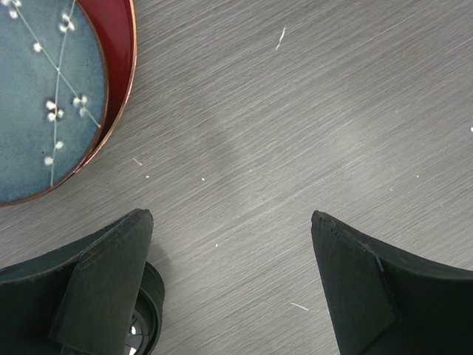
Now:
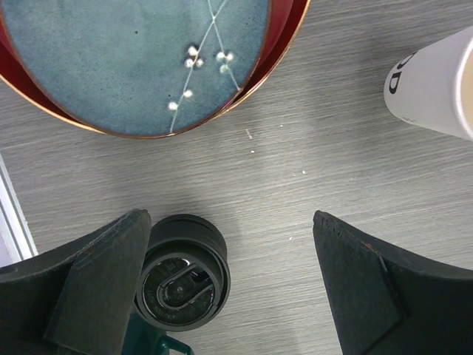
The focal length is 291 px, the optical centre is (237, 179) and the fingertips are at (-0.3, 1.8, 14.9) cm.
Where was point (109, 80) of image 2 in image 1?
out of view
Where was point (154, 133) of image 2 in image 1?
[36, 192]
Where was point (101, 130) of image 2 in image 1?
out of view
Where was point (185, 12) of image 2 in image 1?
[30, 73]
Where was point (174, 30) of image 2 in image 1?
[26, 92]
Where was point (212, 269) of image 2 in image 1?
[138, 308]
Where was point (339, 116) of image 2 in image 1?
[215, 117]
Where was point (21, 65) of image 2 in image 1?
out of view
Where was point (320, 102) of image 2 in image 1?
[192, 111]
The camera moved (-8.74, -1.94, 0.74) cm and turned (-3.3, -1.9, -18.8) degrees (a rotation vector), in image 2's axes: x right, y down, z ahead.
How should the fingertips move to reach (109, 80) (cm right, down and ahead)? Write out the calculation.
In image 1: out of view, so can't triangulate
Estimated depth: about 24.8 cm
Right of the camera = (x - centre x) * depth / focal length = (109 - 237) * 24.8 / 291 = -10.9 cm
Down from the camera = (y - centre y) * depth / focal length = (80 - 179) * 24.8 / 291 = -8.4 cm
From the fingertips = (right, down, depth) - fingertips = (-10.9, -8.4, 24.8) - (-0.3, 1.8, 14.9) = (-10.6, -10.2, 9.9) cm
Between the fingers? no
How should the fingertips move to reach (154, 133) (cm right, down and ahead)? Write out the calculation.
In image 1: (36, 192)
Lens distortion: small
Without the rotation = (36, 192) rotated by (3.3, 1.9, 18.8) degrees = (58, 113)
Shift in x = 58 - 154 = -96 px
Pixels from centre = 58 - 237 = -179 px
Depth = (focal length * move right - pixels from centre * move ahead) / shift = (291 * (-8.74) - (-179) * 0.74) / (-96) = (-2543.34 - (-132.46)) / (-96) = -2410.88 / (-96) = 25.1 cm
Right of the camera = (x - centre x) * depth / focal length = (154 - 237) * 25.1 / 291 = -7.2 cm
Down from the camera = (y - centre y) * depth / focal length = (133 - 179) * 25.1 / 291 = -4.0 cm
From the fingertips = (right, down, depth) - fingertips = (-7.2, -4.0, 25.1) - (-0.3, 1.8, 14.9) = (-6.9, -5.8, 10.2) cm
Between the fingers? no
